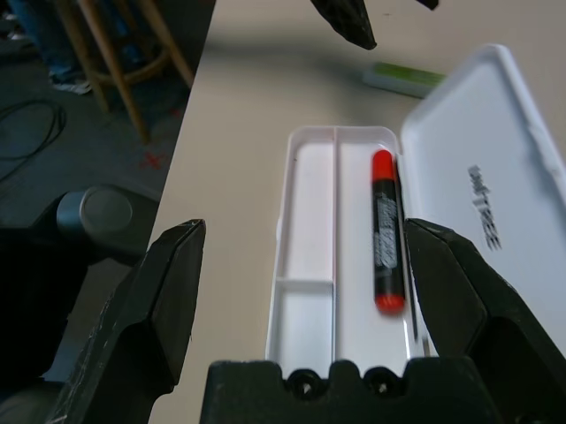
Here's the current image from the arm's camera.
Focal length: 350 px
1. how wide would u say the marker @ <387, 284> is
1.6 centimeters
